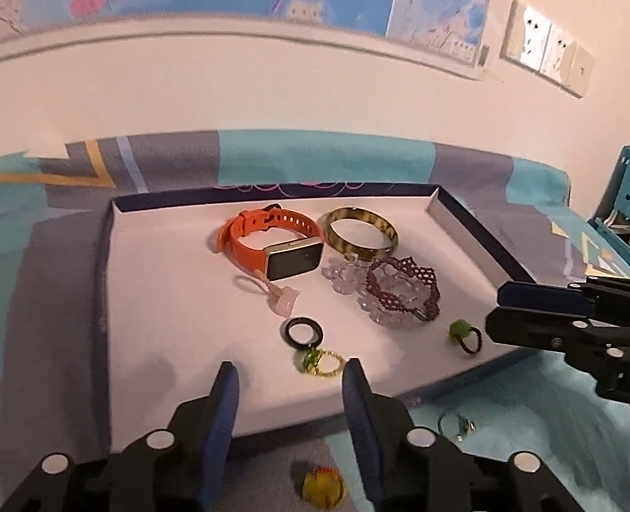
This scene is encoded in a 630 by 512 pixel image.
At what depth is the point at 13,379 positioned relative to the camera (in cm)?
13.6

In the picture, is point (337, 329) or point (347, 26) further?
point (347, 26)

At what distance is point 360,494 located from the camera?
0.141 m

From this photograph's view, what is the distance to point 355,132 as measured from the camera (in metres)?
0.378

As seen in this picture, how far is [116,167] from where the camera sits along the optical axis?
0.923 feet

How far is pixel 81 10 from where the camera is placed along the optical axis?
0.652 ft

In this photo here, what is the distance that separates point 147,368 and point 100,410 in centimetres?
4.9

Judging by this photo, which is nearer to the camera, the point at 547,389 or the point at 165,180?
the point at 547,389

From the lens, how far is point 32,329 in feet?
0.535

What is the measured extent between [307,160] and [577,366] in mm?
298

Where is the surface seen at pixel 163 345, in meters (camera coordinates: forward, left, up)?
(0.180, 0.082, -0.048)

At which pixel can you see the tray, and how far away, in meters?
(145, 370), 0.165 meters

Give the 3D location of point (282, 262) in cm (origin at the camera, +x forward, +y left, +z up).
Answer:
(23.0, 2.1, -0.4)

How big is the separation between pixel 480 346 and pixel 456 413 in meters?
0.056

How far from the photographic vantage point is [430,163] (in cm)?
41.5

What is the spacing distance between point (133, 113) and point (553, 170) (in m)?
0.647

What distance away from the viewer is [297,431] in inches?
5.51

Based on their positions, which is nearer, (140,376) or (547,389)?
(140,376)
